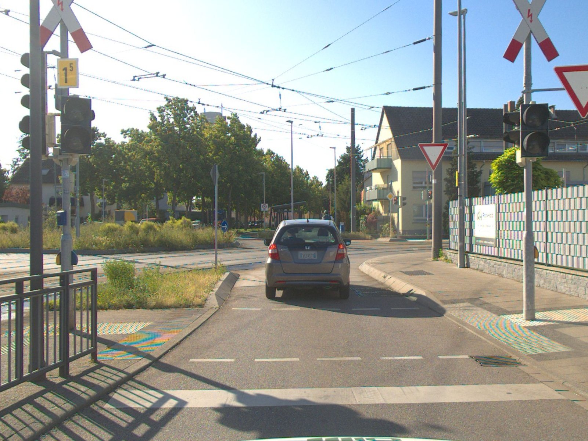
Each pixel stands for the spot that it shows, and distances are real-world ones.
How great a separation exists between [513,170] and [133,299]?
1201cm

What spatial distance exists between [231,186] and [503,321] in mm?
61424

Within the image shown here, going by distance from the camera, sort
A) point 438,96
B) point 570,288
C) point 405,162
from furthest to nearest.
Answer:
point 405,162 → point 438,96 → point 570,288

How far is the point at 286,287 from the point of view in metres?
11.1

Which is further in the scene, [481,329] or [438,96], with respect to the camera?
[438,96]

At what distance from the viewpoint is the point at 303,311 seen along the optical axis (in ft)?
33.8

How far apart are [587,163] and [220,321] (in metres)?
52.6

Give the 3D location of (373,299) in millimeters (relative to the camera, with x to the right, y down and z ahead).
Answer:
(1568, 1491, 11698)

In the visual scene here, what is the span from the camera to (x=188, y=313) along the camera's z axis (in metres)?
9.90

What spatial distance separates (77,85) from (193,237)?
70.4 feet

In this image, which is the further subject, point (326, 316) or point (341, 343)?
point (326, 316)

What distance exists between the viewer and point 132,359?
6602 mm

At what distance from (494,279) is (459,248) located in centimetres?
398

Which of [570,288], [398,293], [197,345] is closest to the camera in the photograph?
[197,345]

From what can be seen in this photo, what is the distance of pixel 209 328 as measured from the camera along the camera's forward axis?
852 cm

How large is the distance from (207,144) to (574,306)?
60749 millimetres

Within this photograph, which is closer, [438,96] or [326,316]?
[326,316]

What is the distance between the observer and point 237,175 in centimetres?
6629

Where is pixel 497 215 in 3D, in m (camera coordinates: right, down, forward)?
(4.96, -0.12, 14.23)

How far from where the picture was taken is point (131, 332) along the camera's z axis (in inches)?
325

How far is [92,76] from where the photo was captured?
8.44m

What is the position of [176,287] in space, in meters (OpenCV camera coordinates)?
(-2.25, 1.22, 11.56)

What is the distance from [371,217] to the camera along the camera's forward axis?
54907mm
